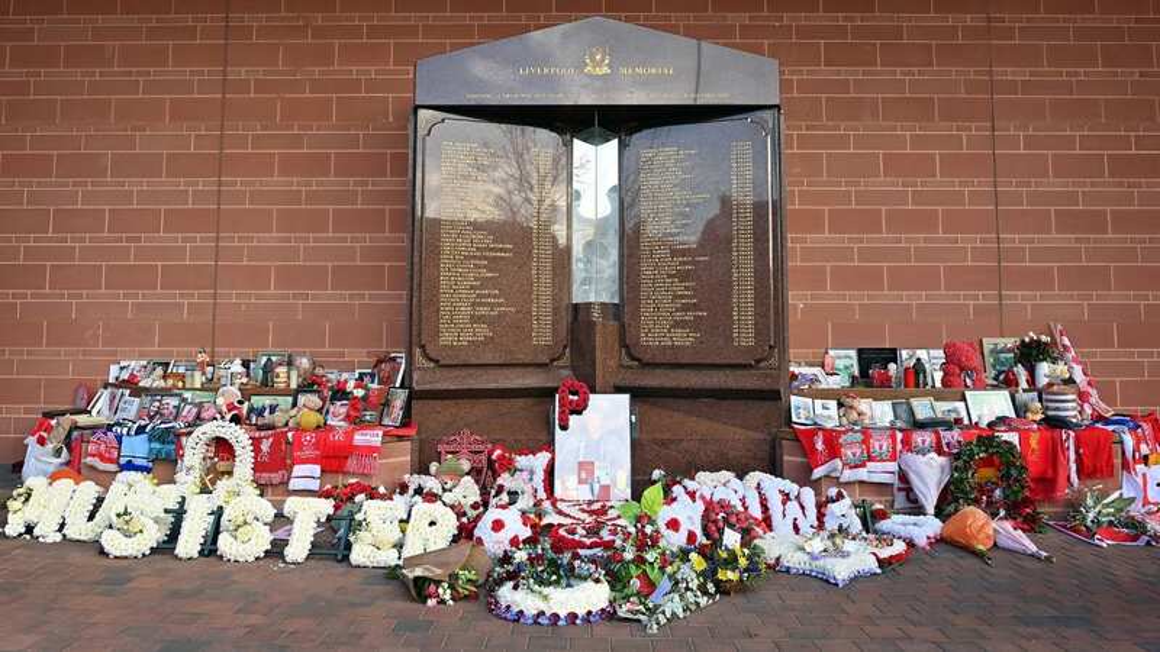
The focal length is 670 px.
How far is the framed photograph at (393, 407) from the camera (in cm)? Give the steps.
Opposite edges: (399, 387), (391, 427)
True size ≈ 34.3 cm
Size in the image = sqrt((399 - 391)^2 + (427 - 387)^2) = 41 px
Depth = focal length * true size / size in the image = 670 * 34.3 / 41 = 560.5 cm
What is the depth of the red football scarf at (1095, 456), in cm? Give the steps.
Opposite edges: (1094, 426), (1094, 480)
True size ≈ 40.3 cm
Size in the image = 480 - 426 = 54 px
Depth = focal length * true size / size in the image = 670 * 40.3 / 54 = 500.0 cm
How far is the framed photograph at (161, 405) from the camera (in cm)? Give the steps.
Opposite edges: (140, 408), (182, 408)
True size ≈ 36.3 cm
Size in the image = 182 - 140 = 42 px
Depth = focal length * true size / size in the image = 670 * 36.3 / 42 = 579.1 cm
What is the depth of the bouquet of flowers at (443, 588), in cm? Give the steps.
Opposite edges: (417, 595), (481, 581)
True size ≈ 32.7 cm
Size in the image = sqrt((481 - 417)^2 + (595 - 581)^2) = 66 px
Depth = focal length * true size / size in the image = 670 * 32.7 / 66 = 332.0 cm
